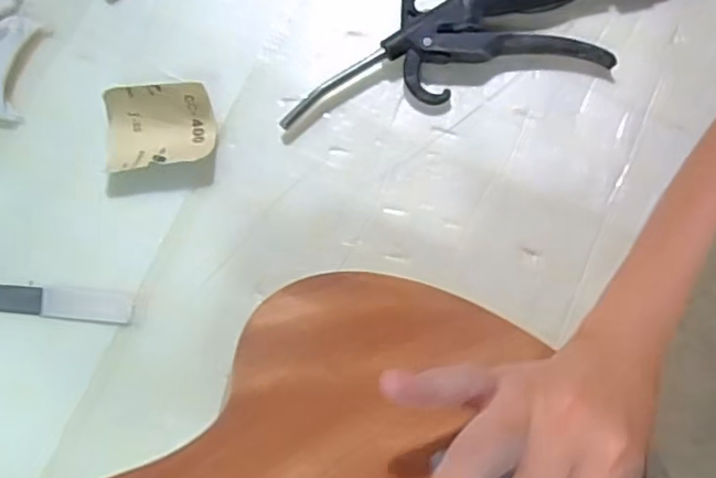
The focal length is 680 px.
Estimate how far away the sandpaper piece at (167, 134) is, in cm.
45.9
